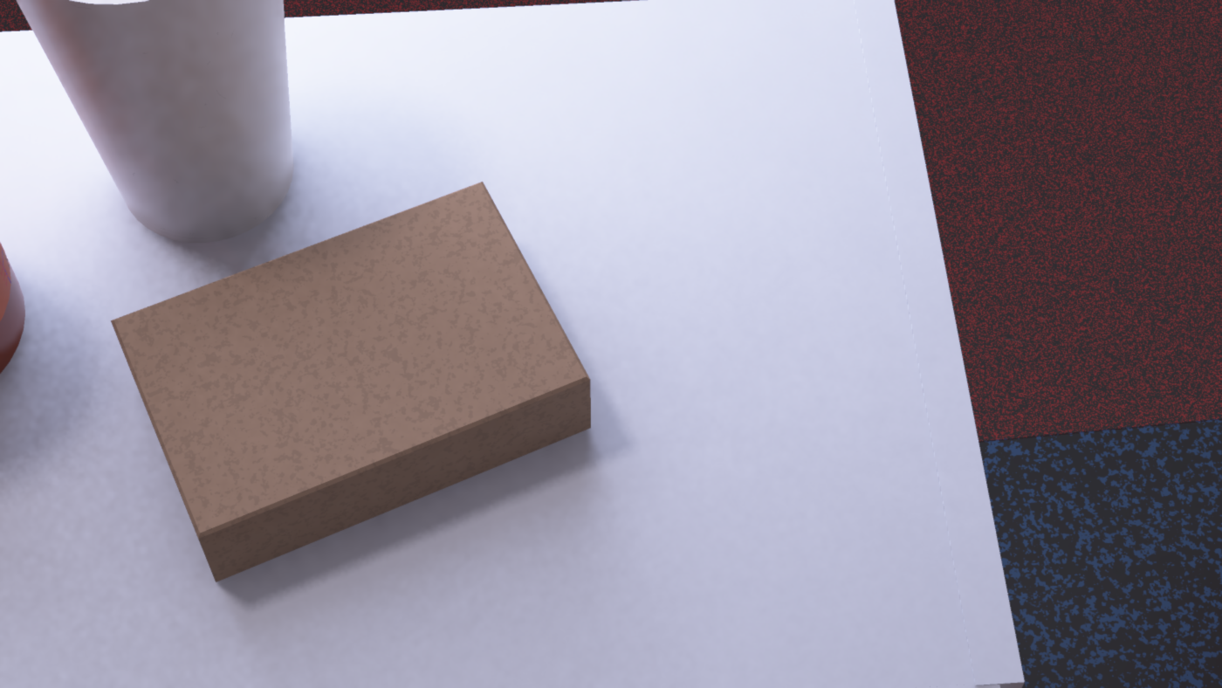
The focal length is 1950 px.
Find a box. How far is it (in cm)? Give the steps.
Location: (353, 377)
Edges: (163, 451), (545, 297)
Size in pixels = √((545 − 163)² + (451 − 297)²) = 412 px
Real size ≈ 10.0 cm
Distance from the camera = focal length × real size / size in pixels = 1950 × 10.0 / 412 = 47.3 cm
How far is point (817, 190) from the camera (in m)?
0.535
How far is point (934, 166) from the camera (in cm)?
226.1
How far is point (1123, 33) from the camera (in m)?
2.367
